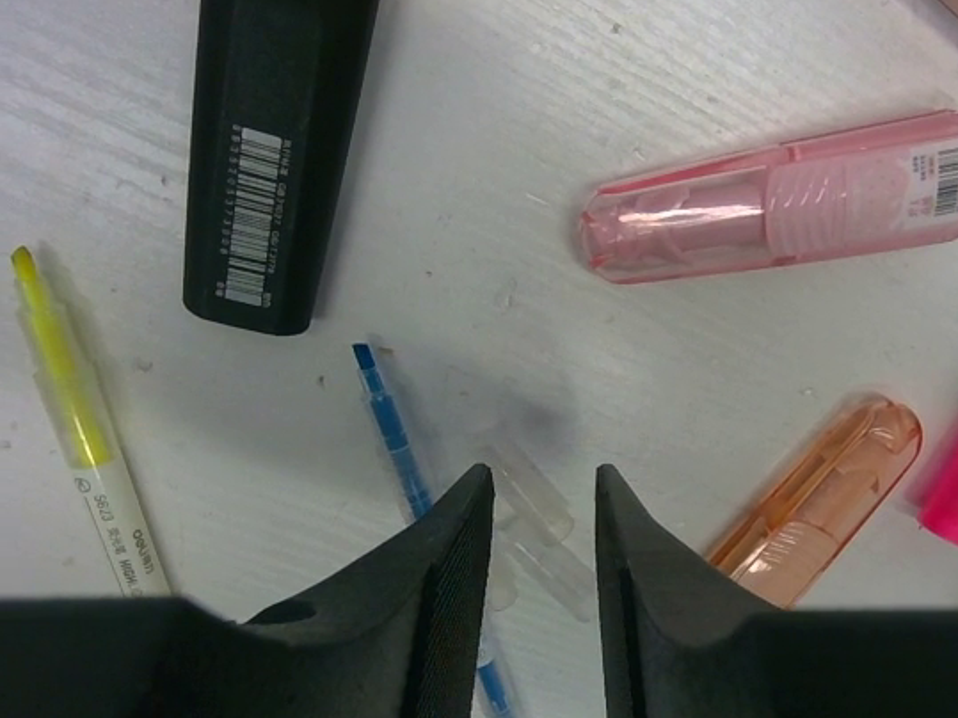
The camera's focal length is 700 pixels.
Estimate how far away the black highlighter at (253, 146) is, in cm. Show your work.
Real size: about 2.6 cm
Edges: (191, 141), (345, 155)
Size in the image = sqrt((345 - 191)^2 + (155 - 141)^2) = 155 px
Distance from the camera = focal length * real size / size in the image = 700 * 2.6 / 155 = 11.7 cm
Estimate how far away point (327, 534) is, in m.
0.17
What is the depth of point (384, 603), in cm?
8.1
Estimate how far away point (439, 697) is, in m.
0.09
